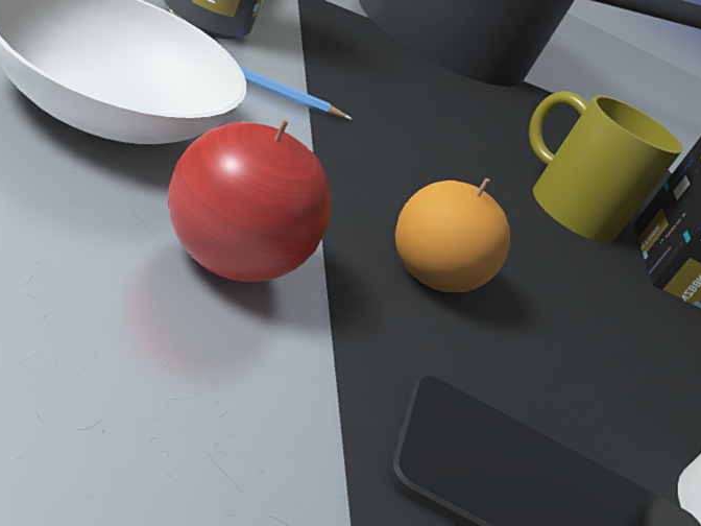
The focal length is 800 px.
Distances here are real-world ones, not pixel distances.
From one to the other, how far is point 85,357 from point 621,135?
1.303ft

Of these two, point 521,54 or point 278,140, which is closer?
point 278,140

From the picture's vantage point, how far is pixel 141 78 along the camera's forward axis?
480mm

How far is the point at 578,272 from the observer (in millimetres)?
537

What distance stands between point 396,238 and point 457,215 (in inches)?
1.56

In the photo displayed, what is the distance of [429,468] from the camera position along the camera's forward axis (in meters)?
0.321

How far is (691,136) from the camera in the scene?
959 millimetres

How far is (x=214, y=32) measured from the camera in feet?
1.910

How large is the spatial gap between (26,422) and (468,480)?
0.561ft

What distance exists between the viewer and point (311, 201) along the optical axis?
347mm

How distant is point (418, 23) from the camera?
74.7 centimetres

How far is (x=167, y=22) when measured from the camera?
486 millimetres

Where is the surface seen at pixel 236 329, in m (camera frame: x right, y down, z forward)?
(-0.050, 0.029, 0.350)

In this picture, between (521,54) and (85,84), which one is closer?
(85,84)

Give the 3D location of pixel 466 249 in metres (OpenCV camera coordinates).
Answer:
(0.059, -0.007, 0.408)

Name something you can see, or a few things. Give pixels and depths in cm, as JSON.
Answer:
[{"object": "mug", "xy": [600, 164], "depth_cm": 56.1}, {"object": "pencil", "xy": [291, 94], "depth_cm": 55.2}, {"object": "bowl", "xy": [115, 67], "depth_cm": 47.7}]

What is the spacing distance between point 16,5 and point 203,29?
0.551 ft

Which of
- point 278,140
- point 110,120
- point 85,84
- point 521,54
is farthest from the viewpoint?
point 521,54
